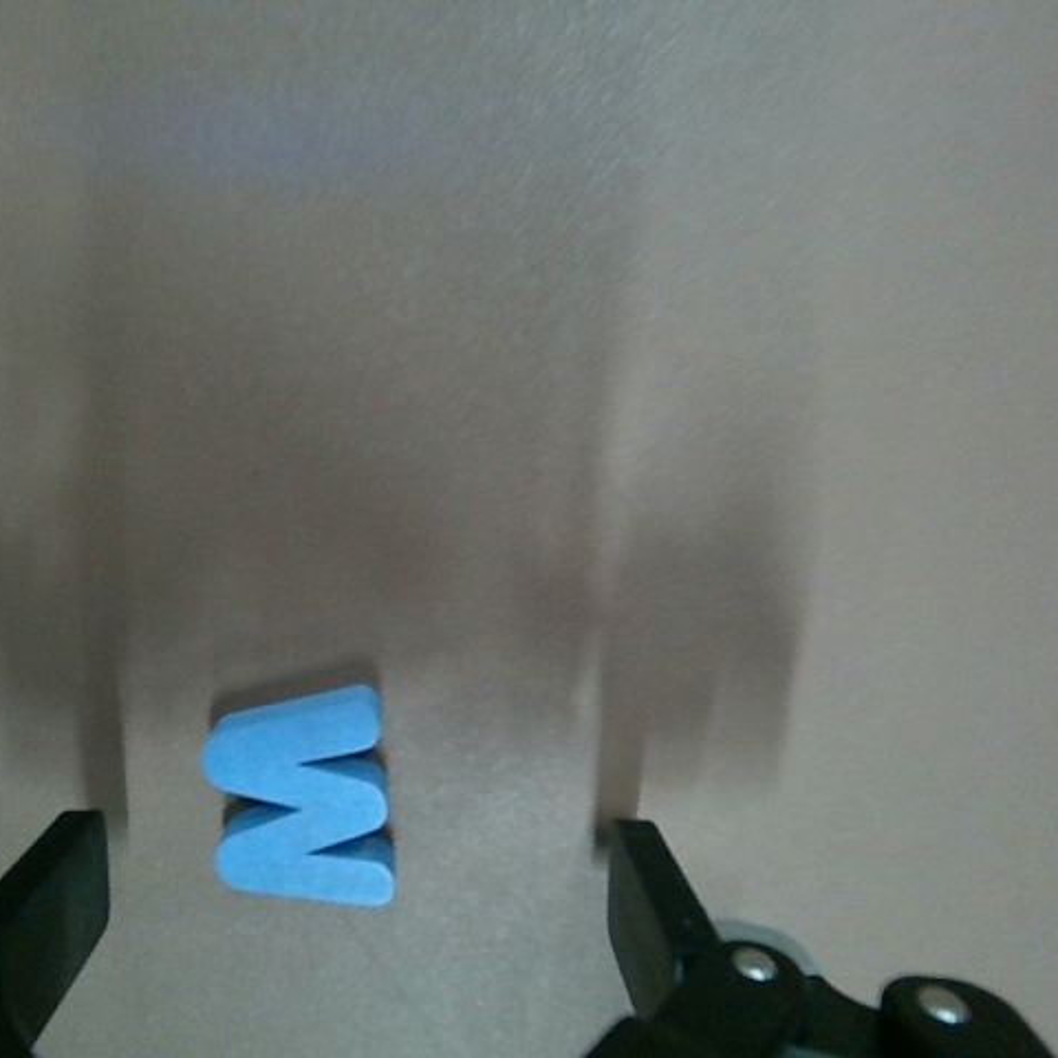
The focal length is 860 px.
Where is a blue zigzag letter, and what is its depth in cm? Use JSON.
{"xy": [307, 847], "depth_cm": 14.9}
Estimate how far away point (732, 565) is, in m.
0.142
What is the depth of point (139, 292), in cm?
13.7
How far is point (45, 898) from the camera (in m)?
0.125
